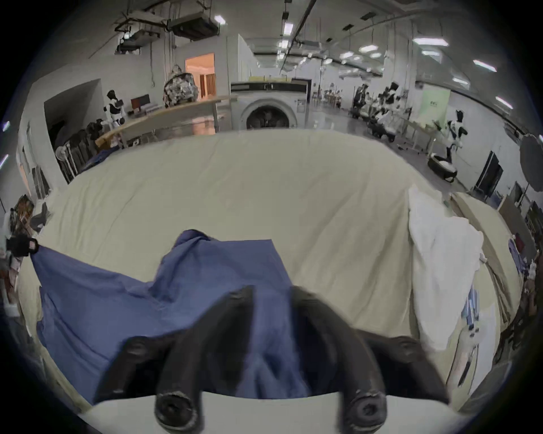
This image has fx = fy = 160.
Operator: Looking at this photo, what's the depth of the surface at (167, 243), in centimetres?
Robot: 24.2 centimetres
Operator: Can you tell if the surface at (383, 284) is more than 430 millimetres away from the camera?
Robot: no
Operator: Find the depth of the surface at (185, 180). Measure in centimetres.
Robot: 37.6 centimetres
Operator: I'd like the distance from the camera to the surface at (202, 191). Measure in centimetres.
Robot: 34.1 centimetres
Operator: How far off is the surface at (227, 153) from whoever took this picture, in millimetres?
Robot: 486 millimetres
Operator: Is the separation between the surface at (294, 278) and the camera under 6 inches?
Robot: no
